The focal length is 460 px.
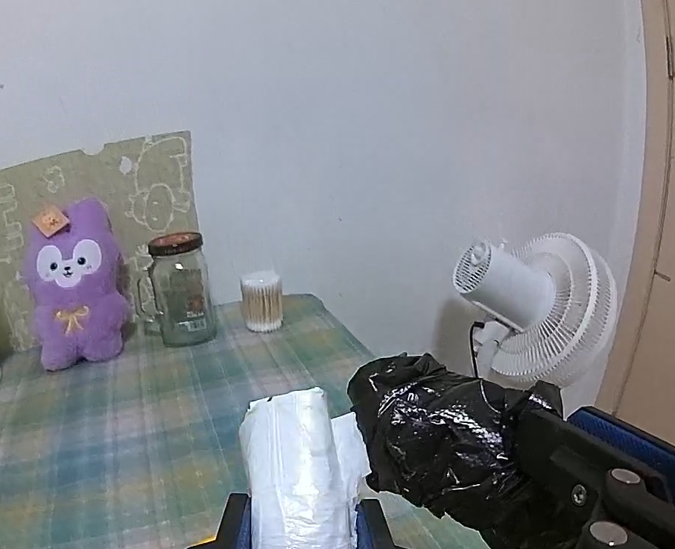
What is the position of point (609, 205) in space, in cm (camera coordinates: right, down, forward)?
(67.4, -21.2, 100.5)

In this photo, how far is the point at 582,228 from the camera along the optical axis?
3.248ft

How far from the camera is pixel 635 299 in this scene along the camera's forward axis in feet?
3.403

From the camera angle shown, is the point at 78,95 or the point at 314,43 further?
the point at 314,43

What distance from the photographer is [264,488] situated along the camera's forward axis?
0.103 m

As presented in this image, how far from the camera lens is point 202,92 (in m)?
0.612

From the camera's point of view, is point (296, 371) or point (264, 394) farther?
point (296, 371)

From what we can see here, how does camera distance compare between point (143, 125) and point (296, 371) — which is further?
point (143, 125)

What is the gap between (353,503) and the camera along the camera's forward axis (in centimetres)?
10.6

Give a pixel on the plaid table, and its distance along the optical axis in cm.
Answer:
(116,435), 39.8 cm

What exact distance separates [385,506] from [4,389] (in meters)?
0.509

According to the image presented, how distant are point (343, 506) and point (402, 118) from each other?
728 millimetres

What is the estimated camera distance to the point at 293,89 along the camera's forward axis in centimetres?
66.3

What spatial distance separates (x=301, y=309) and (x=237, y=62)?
39.0cm

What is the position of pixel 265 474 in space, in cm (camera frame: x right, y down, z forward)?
(-1.8, 4.9, 10.5)

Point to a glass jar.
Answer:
(183, 290)

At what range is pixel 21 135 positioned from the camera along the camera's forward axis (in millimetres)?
518

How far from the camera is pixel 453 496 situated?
0.124 m

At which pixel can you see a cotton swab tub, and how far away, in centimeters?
(261, 301), 60.7 centimeters

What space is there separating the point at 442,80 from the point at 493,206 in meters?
0.266

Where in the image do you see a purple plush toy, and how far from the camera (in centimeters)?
(75, 286), 52.1 centimeters
